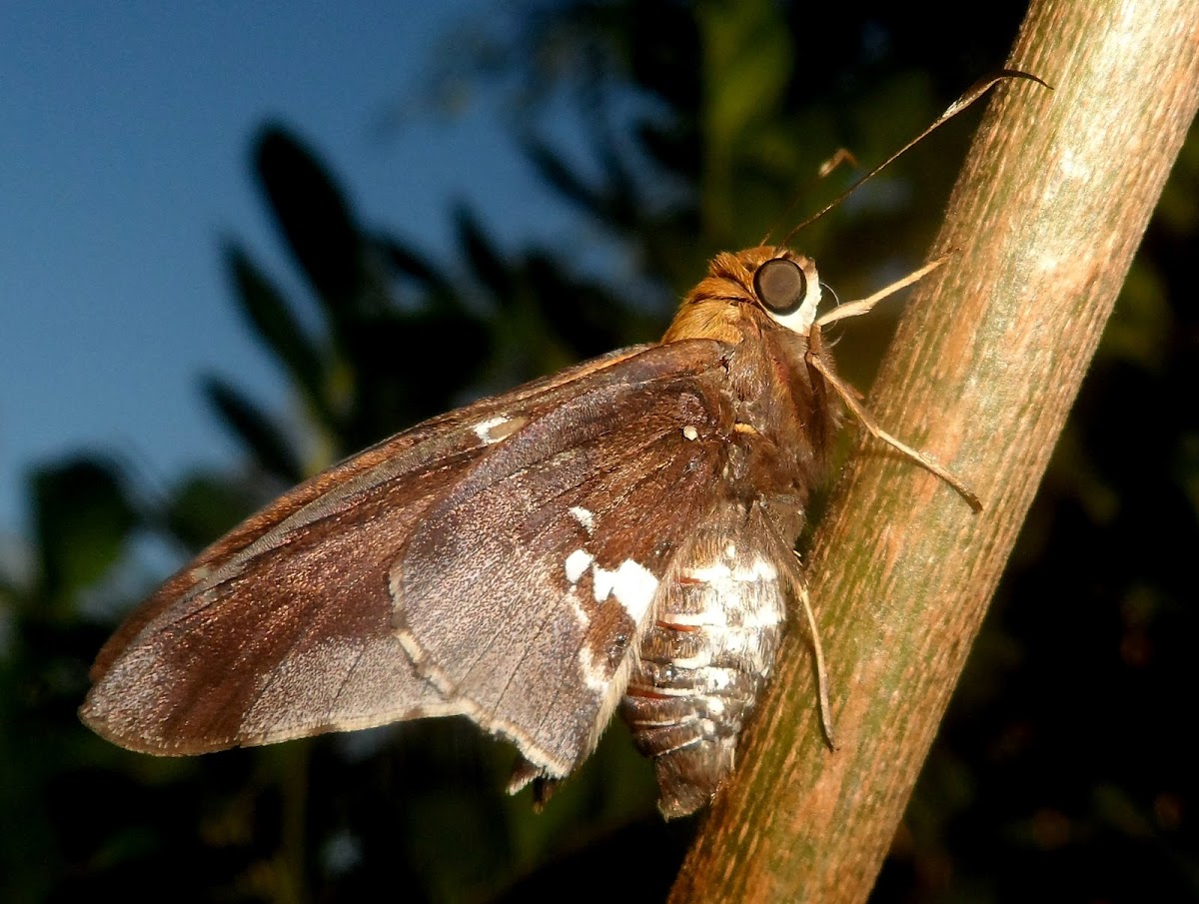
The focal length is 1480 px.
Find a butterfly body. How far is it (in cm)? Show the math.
Location: (520, 564)
Endpoints: (94, 726), (837, 421)
Span in the image = √((837 - 94)² + (726 - 421)²) = 803 px
Real span ≈ 3.1 cm
Distance from the camera = focal length · real span / span in the image = 1480 · 3.1 / 803 = 5.7 cm
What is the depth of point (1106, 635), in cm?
7.7
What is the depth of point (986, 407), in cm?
4.7
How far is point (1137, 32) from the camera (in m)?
0.04
